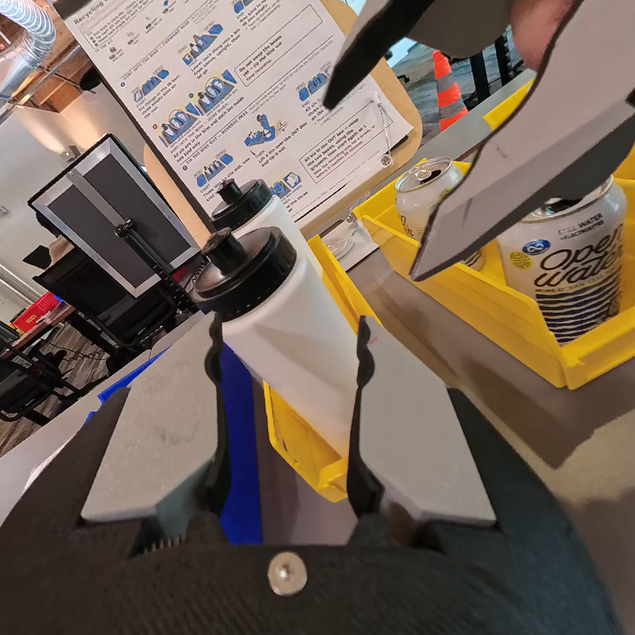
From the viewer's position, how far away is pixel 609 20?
85mm

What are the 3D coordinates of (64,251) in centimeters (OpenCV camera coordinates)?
(-143.6, -36.1, 176.5)

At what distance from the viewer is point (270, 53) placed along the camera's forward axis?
460 mm

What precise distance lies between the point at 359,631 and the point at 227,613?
0.02 metres

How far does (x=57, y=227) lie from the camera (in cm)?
75.1

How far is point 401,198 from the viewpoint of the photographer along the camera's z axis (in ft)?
1.15

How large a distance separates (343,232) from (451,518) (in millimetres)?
611

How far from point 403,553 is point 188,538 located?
0.119ft

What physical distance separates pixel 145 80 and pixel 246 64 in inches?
5.58

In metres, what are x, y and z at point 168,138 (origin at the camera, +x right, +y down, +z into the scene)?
(-0.207, -0.240, 0.454)

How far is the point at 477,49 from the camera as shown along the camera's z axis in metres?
0.16

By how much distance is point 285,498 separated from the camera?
0.29m

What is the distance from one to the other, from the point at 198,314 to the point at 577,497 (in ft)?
2.33

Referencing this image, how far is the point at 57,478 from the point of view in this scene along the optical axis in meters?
0.06

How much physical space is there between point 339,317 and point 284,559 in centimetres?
16.6

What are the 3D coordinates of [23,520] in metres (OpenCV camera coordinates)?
(-0.054, 0.037, 0.052)

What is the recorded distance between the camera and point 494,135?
0.10m

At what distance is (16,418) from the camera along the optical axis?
7.369ft
